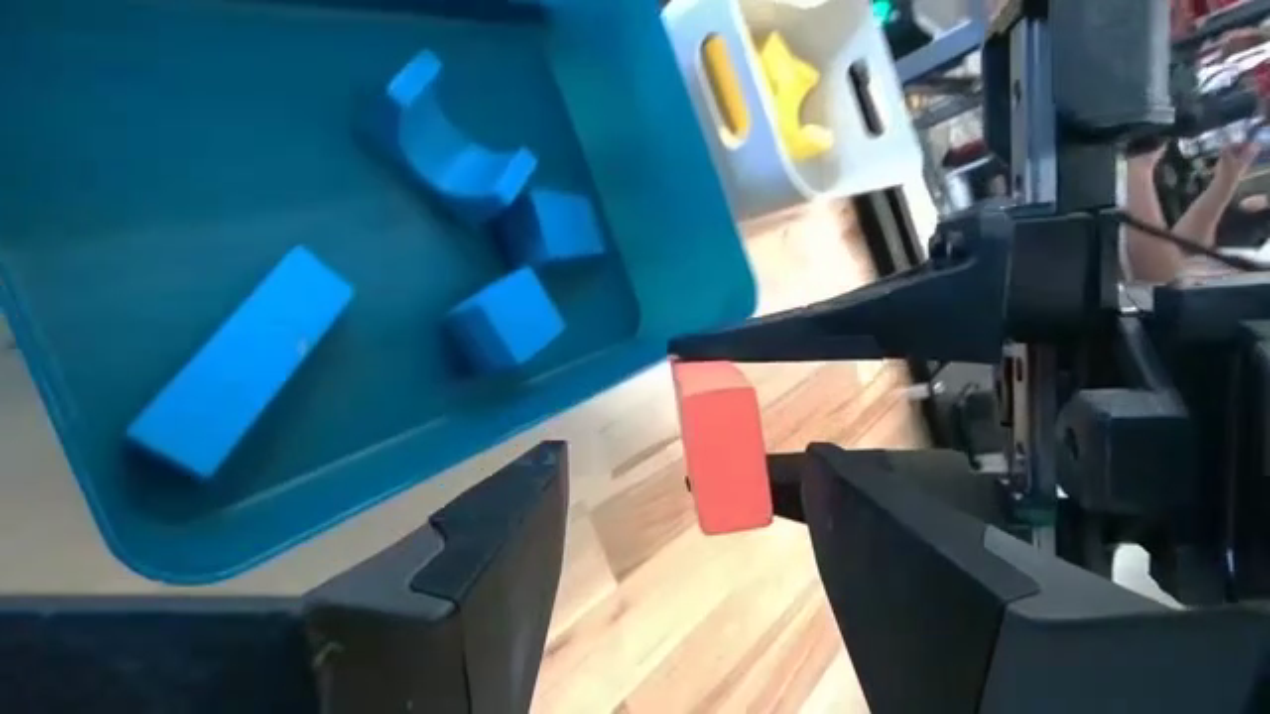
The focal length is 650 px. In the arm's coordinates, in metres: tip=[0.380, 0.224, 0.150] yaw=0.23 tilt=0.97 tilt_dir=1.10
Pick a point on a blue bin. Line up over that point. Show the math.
Blue bin: pixel (187, 165)
Going straight down, the gripper lands at: (354, 529)
Gap right in the picture ≈ -0.072 m
Gap up in the picture ≈ 0.109 m
Picture right, in the arm's axes = (cos(yaw), sin(yaw)) = (cos(0.23), sin(0.23)) = (0.974, 0.228)
Picture up, in the arm's axes = (-sin(yaw), cos(yaw)) = (-0.228, 0.974)
Move = gap right × picture right + gap up × picture up = -0.072 × (0.974, 0.228) + 0.109 × (-0.228, 0.974) = (-0.095, 0.090) m
New position = tip + move = (0.380, 0.224) + (-0.095, 0.090) = (0.285, 0.314) m
Length of the move = √((-0.095)² + 0.090²) = 0.131 m
Already lined up (within 0.02 m)? 0.131 ≥ 0.02, so no
